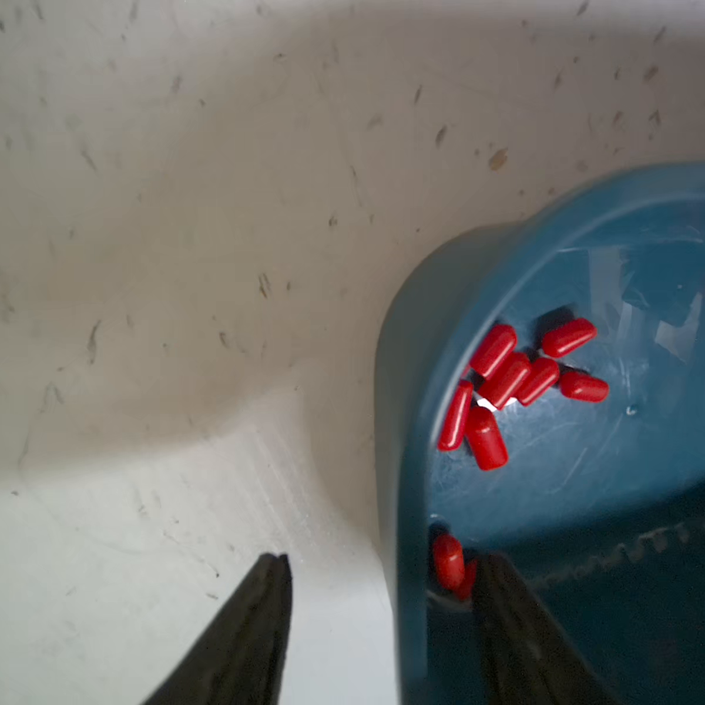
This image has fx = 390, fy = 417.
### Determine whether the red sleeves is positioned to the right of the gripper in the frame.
Yes.

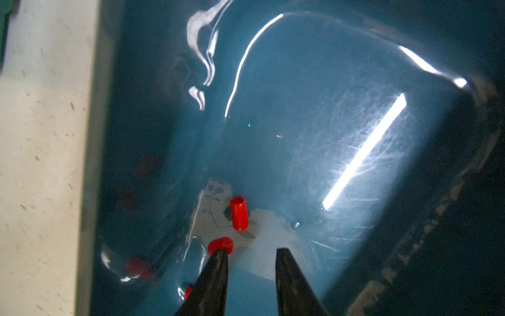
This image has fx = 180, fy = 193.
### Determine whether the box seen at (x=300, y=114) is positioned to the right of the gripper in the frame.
Yes.

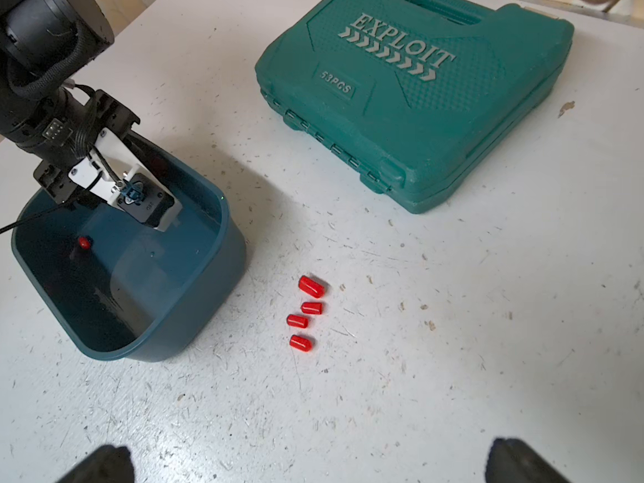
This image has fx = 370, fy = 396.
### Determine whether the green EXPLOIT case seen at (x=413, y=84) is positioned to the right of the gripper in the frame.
Yes.

